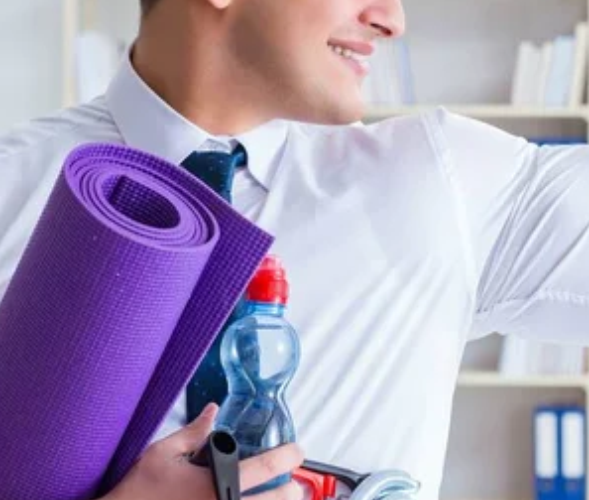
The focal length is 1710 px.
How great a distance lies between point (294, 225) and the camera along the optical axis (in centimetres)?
129

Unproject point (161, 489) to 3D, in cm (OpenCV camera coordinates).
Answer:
(-8, 15, 107)

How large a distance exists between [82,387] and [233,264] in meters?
0.12

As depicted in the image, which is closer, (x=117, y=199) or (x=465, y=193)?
(x=117, y=199)

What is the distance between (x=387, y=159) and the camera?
1.32m

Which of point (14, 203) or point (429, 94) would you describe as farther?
point (429, 94)

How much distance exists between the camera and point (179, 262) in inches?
40.2

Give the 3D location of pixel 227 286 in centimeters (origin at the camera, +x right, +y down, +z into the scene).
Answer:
(-4, 2, 108)

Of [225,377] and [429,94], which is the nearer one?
[225,377]

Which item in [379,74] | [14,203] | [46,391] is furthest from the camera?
[379,74]

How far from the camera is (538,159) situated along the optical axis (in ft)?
4.40

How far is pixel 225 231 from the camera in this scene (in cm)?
107

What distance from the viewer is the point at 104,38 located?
511 centimetres

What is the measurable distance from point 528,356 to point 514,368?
0.19 feet

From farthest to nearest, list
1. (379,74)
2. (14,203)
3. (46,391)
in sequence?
(379,74)
(14,203)
(46,391)

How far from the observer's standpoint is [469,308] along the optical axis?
1.32 meters

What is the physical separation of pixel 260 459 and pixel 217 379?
12 centimetres

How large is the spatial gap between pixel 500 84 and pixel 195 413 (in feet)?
14.0

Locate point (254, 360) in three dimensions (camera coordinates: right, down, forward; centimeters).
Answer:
(-3, 7, 116)

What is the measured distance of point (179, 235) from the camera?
3.41ft

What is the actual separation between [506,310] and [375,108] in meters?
3.83

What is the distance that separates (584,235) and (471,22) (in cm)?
411

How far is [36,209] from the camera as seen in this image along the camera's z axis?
1.25m
